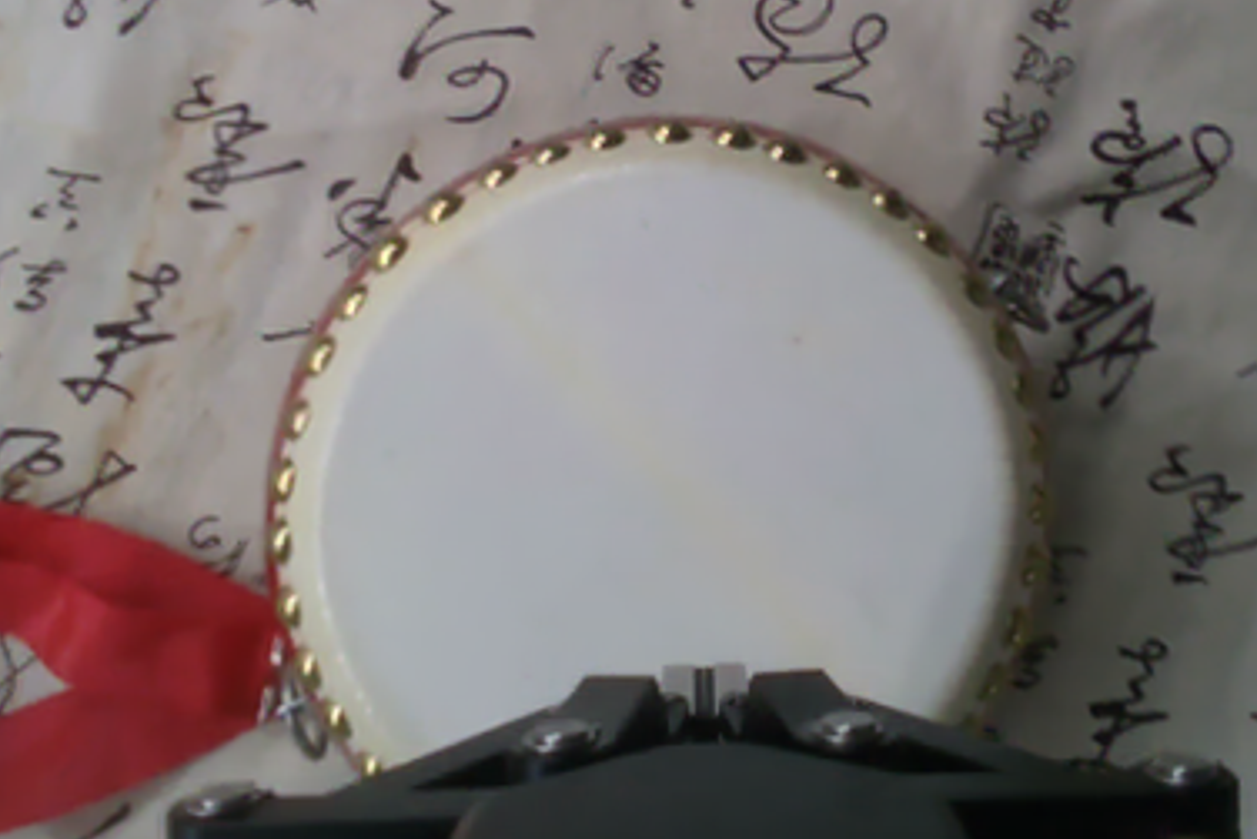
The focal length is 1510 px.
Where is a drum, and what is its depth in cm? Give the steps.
Position in the image: (660, 439)
Edge pixels: (271, 465), (1028, 402)
Span in pixels = sqrt((1028 - 271)^2 + (465 - 402)^2) = 760 px
Physical span: about 15.5 cm
Distance from the camera = focal length * physical span / span in pixels = 1510 * 15.5 / 760 = 30.8 cm
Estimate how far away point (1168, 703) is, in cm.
41.4
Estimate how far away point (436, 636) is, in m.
0.297
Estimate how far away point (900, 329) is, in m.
0.309
